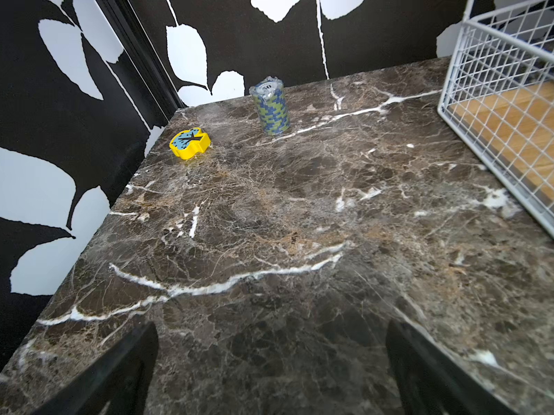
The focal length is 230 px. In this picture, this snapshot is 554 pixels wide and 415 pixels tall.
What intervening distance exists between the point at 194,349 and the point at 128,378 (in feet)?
0.340

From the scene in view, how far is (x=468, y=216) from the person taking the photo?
0.587 feet

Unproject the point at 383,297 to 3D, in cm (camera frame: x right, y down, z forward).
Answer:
(7.1, 5.7, 15.9)

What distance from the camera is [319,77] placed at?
39.2cm

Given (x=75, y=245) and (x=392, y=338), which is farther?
(x=75, y=245)

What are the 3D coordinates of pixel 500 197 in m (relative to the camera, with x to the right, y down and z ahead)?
(0.172, -0.007, 0.181)

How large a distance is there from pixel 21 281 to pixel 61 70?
23.5 centimetres

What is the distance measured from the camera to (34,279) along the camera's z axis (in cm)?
24.6

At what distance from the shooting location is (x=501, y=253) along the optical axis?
0.158 m

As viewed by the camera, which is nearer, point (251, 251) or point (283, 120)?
point (251, 251)

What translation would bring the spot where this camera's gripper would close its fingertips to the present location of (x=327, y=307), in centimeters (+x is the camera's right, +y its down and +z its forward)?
(3.6, 1.7, 6.7)

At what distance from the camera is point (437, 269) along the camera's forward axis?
0.530 feet

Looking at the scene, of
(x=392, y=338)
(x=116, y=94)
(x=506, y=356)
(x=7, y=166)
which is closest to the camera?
(x=392, y=338)

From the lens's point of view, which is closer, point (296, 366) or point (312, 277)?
point (296, 366)

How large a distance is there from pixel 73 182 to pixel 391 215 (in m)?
0.364

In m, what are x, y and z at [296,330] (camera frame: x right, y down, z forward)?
(0.013, 0.077, 0.159)

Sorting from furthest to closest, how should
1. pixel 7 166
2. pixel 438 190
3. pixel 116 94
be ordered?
pixel 116 94
pixel 7 166
pixel 438 190

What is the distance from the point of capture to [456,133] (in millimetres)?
227

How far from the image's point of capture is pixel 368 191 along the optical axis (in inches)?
8.46

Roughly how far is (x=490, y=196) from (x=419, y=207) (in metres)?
0.051

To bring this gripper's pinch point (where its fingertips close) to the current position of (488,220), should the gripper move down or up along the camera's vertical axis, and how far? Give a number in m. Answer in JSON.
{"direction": "up", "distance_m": 0.040}

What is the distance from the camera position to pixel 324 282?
174 mm

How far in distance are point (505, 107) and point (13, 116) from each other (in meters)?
0.488

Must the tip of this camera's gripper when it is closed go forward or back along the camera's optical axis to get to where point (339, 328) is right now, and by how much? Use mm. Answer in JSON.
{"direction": "forward", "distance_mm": 58}

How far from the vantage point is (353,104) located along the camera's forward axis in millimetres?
305

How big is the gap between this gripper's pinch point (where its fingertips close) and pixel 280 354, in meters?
0.070

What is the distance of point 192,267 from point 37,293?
18.8 cm
